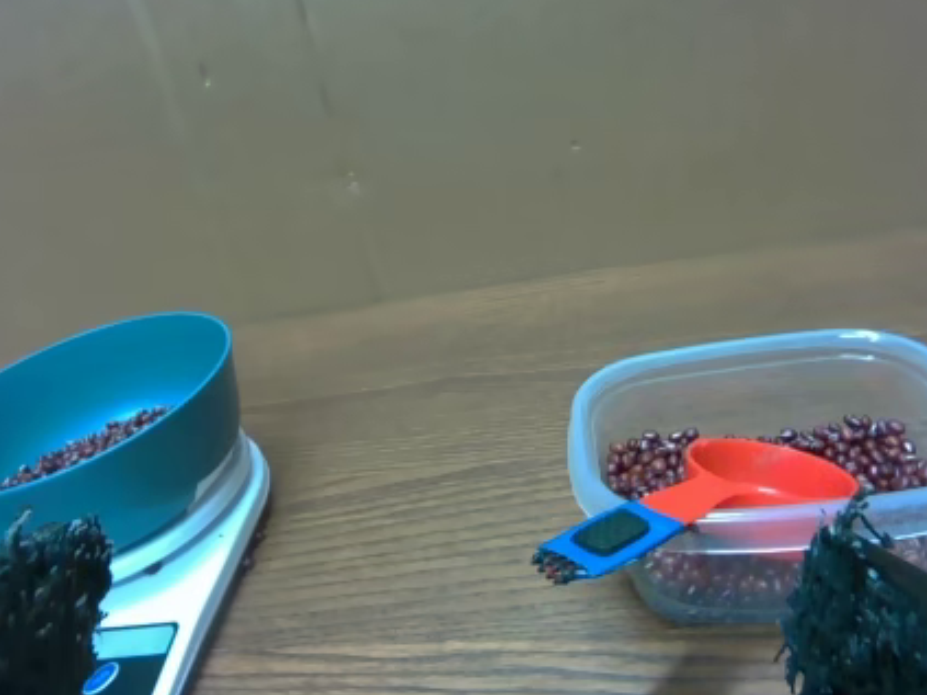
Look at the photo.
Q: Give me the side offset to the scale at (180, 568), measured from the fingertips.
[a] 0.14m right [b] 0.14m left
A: b
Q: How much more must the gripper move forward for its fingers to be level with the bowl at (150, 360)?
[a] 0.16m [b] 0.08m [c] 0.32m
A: c
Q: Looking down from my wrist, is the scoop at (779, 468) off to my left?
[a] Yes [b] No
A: b
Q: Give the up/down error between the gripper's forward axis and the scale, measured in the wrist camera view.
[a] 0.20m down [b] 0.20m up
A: a
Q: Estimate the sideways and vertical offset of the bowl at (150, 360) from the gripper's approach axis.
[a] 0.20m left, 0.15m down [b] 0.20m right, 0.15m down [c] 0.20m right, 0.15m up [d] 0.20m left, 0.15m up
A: a
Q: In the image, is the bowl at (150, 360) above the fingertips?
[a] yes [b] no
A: a
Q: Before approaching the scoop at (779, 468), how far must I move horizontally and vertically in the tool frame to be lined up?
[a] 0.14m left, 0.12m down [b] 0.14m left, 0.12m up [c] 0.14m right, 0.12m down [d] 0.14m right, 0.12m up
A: c
